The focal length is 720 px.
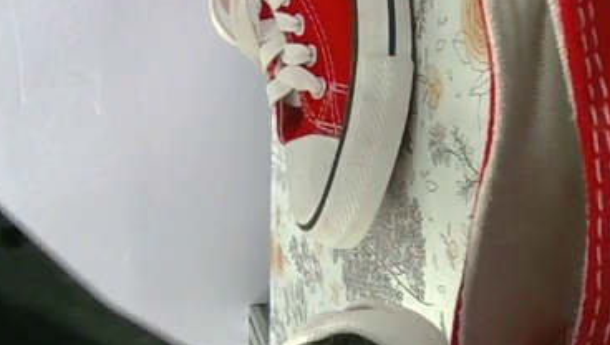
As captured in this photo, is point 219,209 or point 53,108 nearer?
point 53,108

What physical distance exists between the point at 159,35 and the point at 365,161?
42.9 cm

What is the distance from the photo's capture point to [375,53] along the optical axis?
0.308 metres

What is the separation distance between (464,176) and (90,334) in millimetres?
149

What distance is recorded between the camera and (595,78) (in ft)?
0.316

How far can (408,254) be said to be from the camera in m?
0.330

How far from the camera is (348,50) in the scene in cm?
31.2

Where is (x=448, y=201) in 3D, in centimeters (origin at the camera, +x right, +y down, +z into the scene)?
(5.8, 1.2, 28.5)

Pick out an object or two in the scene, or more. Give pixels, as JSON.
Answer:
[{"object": "white lace", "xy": [380, 325]}]

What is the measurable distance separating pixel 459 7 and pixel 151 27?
46.6 cm

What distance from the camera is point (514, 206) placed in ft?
0.400

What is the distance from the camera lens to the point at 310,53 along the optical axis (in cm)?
32.9

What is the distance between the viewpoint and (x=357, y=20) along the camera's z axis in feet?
1.017

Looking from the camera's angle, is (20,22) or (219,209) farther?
(219,209)

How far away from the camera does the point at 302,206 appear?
0.342 m

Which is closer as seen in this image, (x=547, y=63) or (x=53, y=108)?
(x=547, y=63)

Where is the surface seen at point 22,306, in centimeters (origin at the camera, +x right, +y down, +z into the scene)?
(-7.6, 3.6, 19.6)

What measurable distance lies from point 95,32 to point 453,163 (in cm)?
48.5
